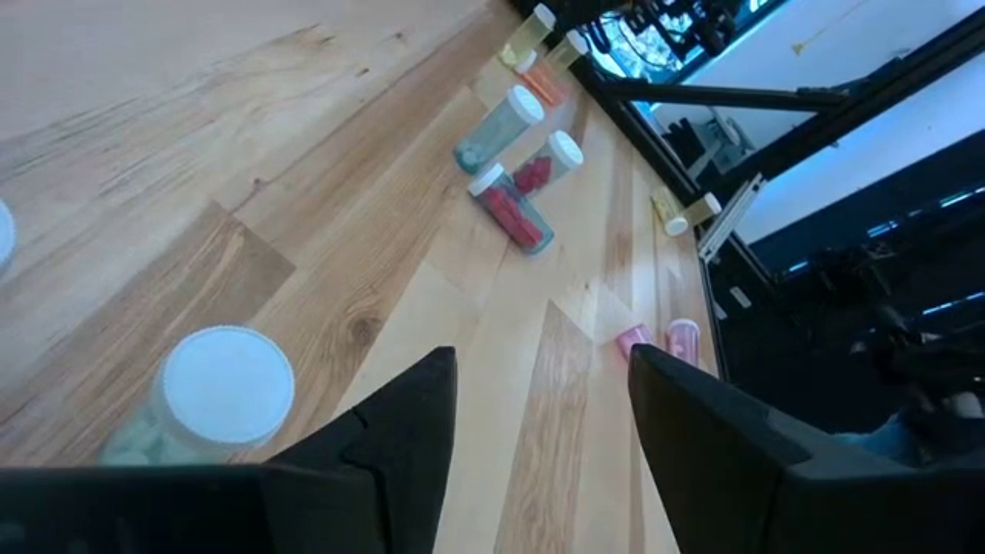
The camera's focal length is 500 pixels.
1. If motion from the white cap at (520, 99)'s position to the small pink bottle at (682, 330)'s position continued one more equal step, would it end up to the right or left of the small pink bottle at (682, 330)?
right
2. If the image were spun a whole turn in its own plane, would the small pink bottle at (682, 330) lie to the right or left of the white cap at (520, 99)?
right
